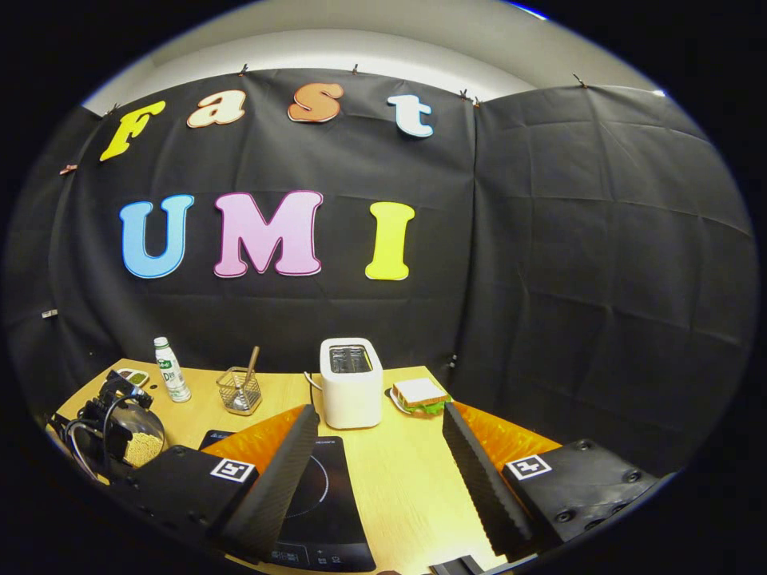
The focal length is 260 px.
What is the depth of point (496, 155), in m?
0.831
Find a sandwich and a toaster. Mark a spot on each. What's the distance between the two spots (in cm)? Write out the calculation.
Sandwich: at (419, 394), depth ≈ 56.5 cm
Toaster: at (351, 364), depth ≈ 51.9 cm
Gap across the image ≈ 18.5 cm
Depth gap = 56.5 − 51.9 = 4.6 cm
Straight-line distance = √(gap across the image² + depth gap²) = √(18.5² + 4.6²) = 19.1 cm
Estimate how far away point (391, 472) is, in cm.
36.2
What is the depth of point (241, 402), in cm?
50.4
